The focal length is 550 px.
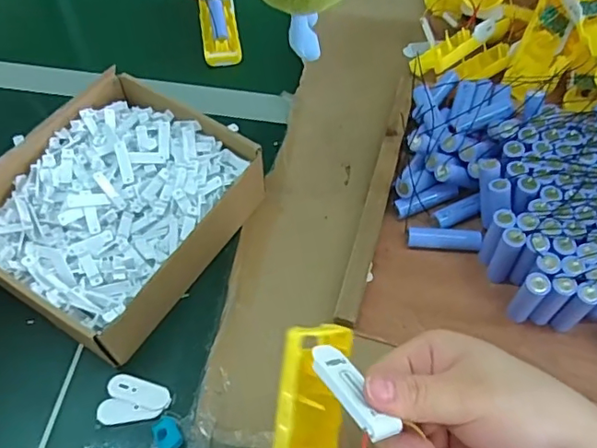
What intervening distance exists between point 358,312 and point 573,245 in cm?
17.8

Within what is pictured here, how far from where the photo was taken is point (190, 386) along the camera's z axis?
0.44 metres

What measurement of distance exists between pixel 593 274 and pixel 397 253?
0.16m

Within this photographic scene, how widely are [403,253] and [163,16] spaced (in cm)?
74.7

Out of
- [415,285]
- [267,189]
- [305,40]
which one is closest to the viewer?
[305,40]

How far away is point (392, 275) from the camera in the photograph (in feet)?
1.59

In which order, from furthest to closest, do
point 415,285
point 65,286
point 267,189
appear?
point 267,189 → point 415,285 → point 65,286

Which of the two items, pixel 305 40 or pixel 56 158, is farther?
pixel 56 158

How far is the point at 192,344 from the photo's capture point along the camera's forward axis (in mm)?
456

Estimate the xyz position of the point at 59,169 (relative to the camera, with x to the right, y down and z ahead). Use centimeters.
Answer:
(-20.6, -4.7, 48.3)

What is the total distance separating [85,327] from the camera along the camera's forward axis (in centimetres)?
41.4

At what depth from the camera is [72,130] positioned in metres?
0.50

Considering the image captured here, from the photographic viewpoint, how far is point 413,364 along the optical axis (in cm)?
29.1

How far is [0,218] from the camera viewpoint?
1.523ft

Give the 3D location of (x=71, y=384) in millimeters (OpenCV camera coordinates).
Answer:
(-176, 125, 434)

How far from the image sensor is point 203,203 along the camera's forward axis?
0.47 meters

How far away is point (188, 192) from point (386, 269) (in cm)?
18.5

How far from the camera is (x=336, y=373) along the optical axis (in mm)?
277

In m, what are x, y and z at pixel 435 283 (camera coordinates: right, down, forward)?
(0.122, 0.053, 0.484)

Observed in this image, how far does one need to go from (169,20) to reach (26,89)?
454mm

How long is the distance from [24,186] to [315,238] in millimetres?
254

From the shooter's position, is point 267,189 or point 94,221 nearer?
point 94,221
